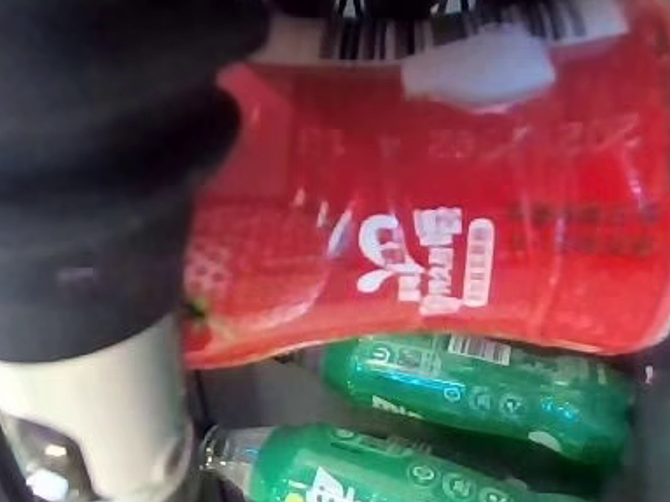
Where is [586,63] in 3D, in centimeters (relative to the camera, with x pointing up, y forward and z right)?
(2.8, 8.0, 3.7)

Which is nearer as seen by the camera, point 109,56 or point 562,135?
point 109,56

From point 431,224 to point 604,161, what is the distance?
2.6 cm

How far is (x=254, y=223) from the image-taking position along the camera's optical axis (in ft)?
0.256

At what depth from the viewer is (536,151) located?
0.082 metres

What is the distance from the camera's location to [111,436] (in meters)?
0.075

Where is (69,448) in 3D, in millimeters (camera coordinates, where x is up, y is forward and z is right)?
(-28, 73, -38)

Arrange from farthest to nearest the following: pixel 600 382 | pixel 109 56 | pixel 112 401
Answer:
pixel 600 382
pixel 112 401
pixel 109 56

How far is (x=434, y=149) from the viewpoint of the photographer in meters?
0.083

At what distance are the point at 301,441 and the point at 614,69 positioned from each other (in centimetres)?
22.7

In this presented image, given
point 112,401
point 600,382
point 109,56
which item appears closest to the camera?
point 109,56

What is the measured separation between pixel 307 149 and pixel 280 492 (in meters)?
0.213

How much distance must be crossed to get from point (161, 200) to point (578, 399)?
0.931 feet

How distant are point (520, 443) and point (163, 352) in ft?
0.899

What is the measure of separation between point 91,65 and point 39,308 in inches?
1.18

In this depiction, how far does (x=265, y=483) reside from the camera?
0.254 metres

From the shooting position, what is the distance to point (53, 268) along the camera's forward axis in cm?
5.6

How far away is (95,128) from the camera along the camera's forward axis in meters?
0.050

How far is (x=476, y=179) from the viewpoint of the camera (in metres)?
0.082

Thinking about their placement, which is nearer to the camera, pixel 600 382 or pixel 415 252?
pixel 415 252

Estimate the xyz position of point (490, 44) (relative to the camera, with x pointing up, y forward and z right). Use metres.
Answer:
(0.031, 0.081, 0.024)

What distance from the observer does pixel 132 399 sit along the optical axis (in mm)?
73
